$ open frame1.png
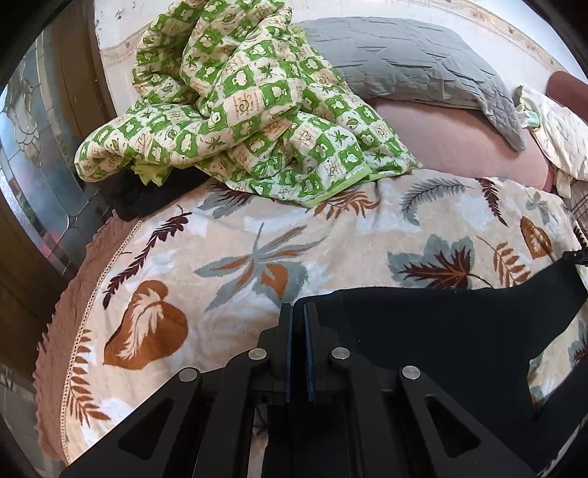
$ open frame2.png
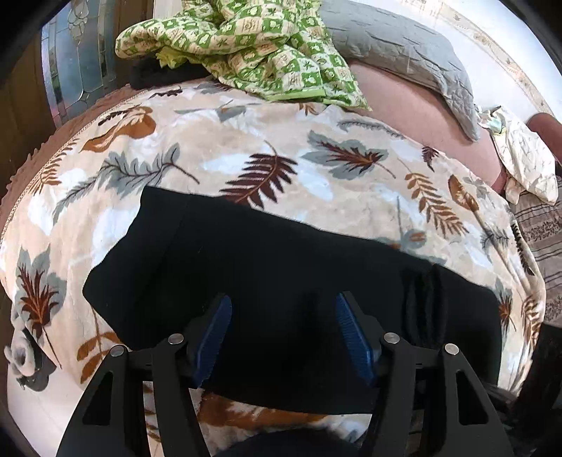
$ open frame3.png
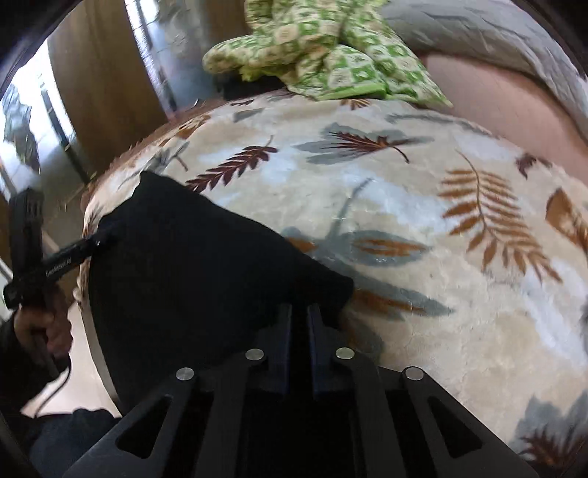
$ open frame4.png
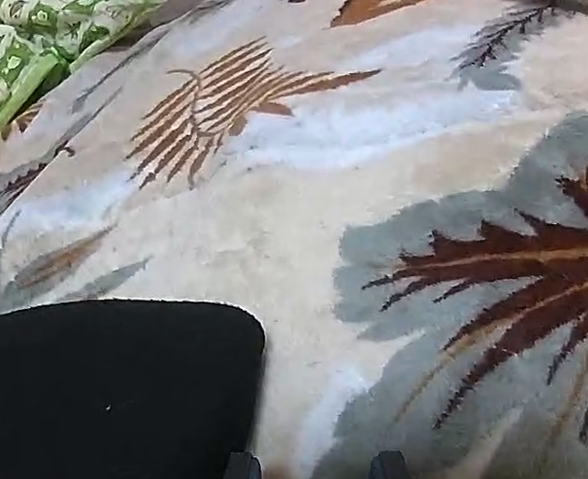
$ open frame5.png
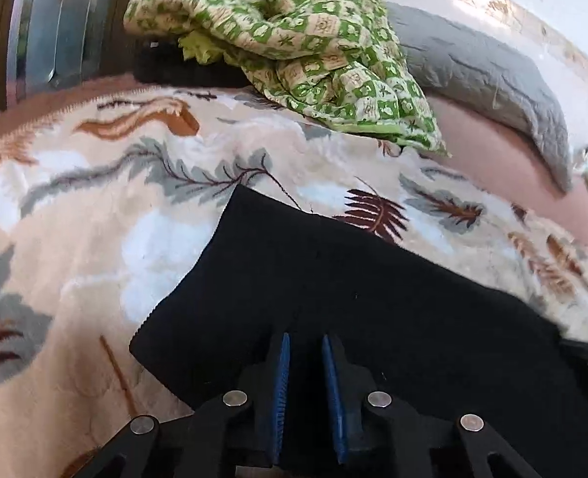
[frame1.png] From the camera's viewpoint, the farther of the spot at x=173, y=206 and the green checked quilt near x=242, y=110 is the spot at x=173, y=206.
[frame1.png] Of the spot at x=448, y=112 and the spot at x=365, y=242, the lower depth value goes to the spot at x=365, y=242.
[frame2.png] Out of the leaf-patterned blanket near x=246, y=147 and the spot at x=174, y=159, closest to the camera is the spot at x=174, y=159.
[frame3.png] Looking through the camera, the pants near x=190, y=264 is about 140 mm away.
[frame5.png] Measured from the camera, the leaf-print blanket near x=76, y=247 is 141 mm away.
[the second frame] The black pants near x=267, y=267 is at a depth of 159 mm.
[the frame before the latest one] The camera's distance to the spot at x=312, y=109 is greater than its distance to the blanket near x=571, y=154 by 89 mm.
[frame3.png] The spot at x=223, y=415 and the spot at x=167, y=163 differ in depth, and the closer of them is the spot at x=223, y=415.
